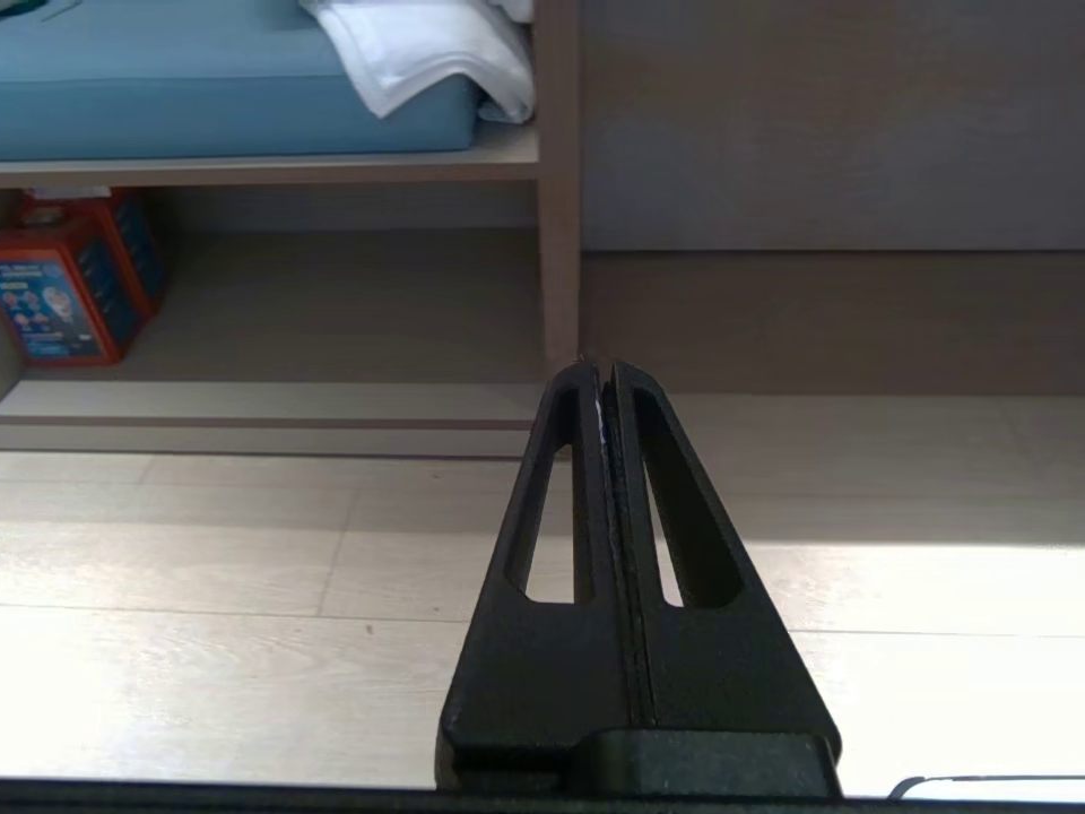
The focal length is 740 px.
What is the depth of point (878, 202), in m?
1.270
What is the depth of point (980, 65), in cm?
111.4
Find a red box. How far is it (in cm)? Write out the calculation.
Position in the image: (44, 263)
Edges: (6, 325), (115, 262)
Apparent size = √((115 - 6)² + (325 - 262)²) = 126 px
True size ≈ 16.9 cm
Depth = focal length × true size / apparent size = 740 × 16.9 / 126 = 99.3 cm
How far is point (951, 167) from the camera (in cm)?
122.0
